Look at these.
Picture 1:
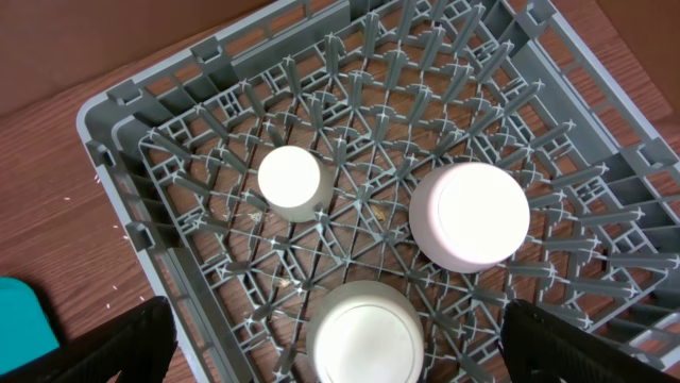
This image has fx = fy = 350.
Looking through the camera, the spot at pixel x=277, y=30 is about 0.42 m away.
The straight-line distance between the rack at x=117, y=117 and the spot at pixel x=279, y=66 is 0.20 m.
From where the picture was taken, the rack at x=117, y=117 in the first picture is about 0.37 m away.
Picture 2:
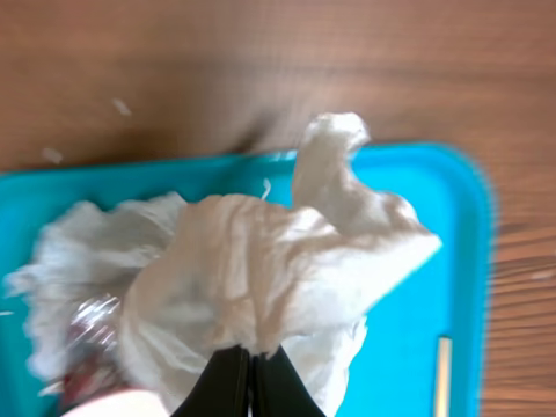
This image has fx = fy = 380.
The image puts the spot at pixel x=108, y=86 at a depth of 0.19 m.
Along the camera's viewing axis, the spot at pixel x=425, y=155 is 0.21 m out.
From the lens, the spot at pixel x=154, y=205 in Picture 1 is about 0.39 m away.
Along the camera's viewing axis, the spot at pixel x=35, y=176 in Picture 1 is 0.44 m out.
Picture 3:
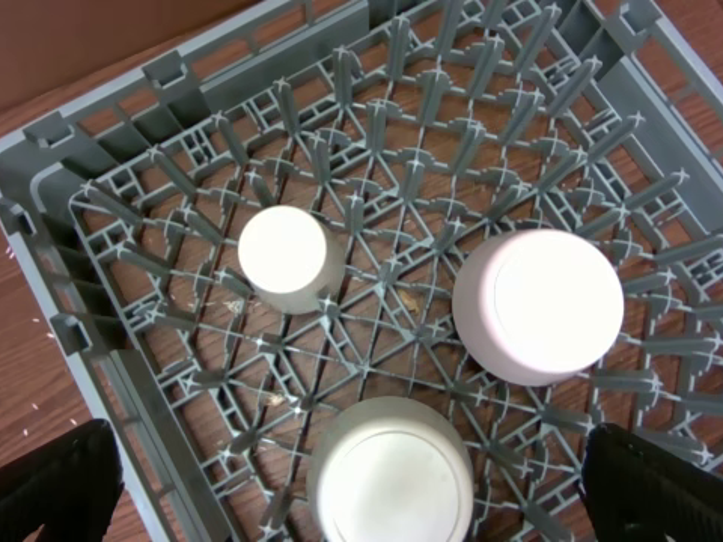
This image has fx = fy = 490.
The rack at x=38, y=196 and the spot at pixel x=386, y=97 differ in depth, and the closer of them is the rack at x=38, y=196.
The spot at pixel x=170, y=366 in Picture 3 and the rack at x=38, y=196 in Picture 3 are 0.17 m apart.
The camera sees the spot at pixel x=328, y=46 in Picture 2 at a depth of 0.20 m.
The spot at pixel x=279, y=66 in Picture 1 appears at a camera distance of 0.44 m.
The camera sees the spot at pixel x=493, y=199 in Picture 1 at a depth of 0.33 m.
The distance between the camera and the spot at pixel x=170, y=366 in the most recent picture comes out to 0.40 m.
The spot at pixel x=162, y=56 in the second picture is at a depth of 0.19 m.
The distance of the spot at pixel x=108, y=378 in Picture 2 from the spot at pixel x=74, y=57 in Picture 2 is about 0.17 m.
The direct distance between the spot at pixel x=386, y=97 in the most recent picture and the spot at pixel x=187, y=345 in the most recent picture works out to 0.28 m.
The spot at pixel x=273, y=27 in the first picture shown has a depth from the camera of 0.41 m.
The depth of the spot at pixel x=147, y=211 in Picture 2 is 0.20 m.
